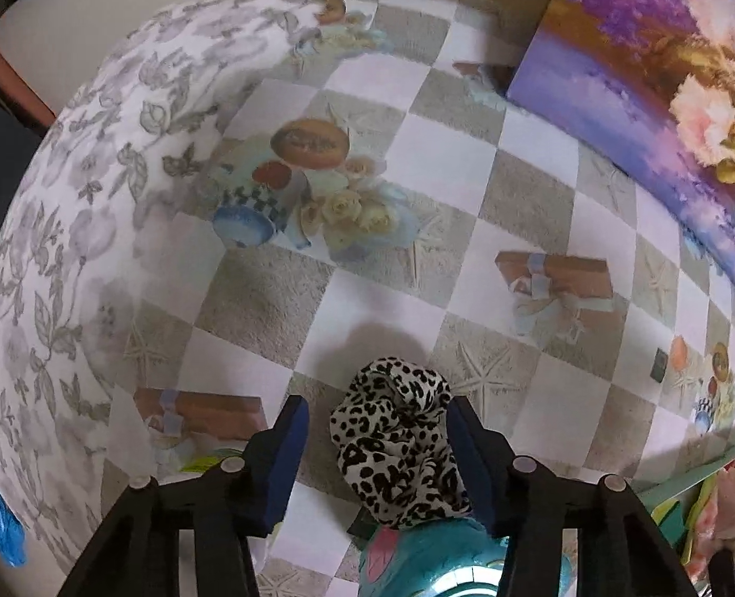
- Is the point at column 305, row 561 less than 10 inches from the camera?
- yep
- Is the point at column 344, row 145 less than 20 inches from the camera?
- yep
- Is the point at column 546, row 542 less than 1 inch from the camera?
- nope
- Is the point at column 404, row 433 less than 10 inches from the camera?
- yep
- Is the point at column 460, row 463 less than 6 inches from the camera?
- yep
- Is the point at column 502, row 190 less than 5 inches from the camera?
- nope
